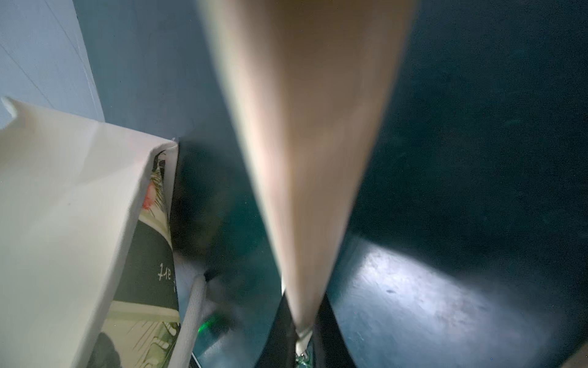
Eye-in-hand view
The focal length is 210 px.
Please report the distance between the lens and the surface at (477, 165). about 69 mm
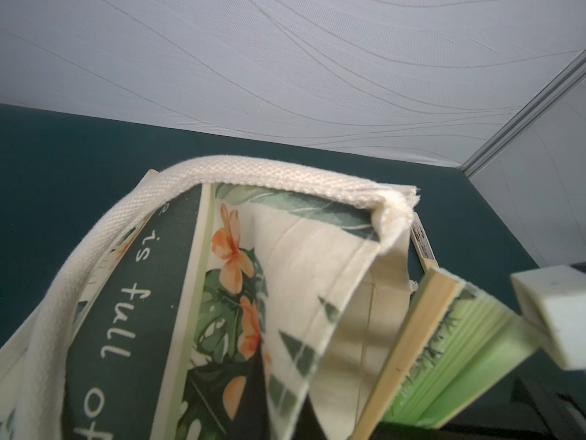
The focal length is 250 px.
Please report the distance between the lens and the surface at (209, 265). about 113 mm
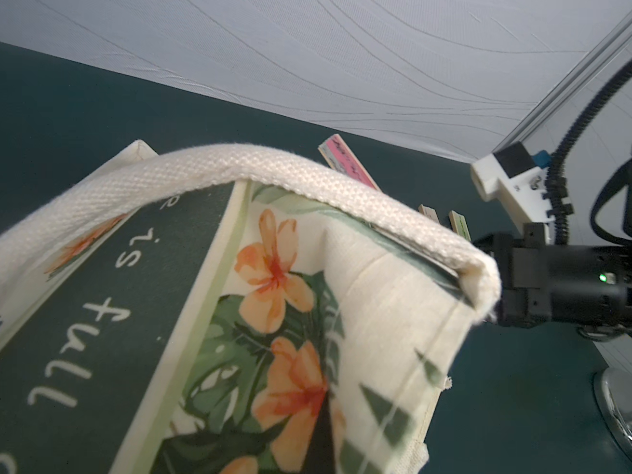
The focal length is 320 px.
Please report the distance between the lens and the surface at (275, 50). about 485 mm
